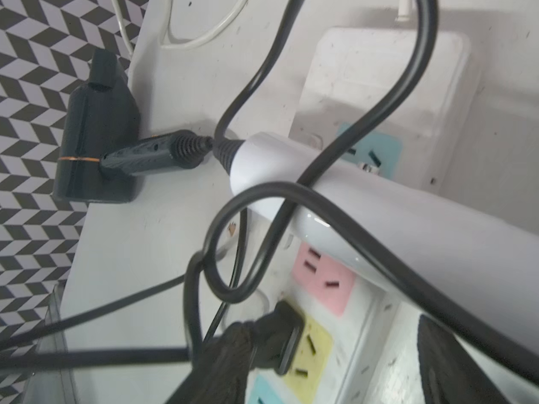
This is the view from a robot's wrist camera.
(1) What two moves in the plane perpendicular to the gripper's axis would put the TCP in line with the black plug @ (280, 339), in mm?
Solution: To center the black plug @ (280, 339) on the tool axis, the gripper moves 18 millimetres to the left and 37 millimetres down.
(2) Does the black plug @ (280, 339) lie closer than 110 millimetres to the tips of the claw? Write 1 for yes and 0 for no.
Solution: 1
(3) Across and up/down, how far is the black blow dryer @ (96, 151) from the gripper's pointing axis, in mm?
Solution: It's 224 millimetres to the left and 29 millimetres down.
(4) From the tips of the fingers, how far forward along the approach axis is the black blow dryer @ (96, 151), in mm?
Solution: I'd say 206 millimetres.
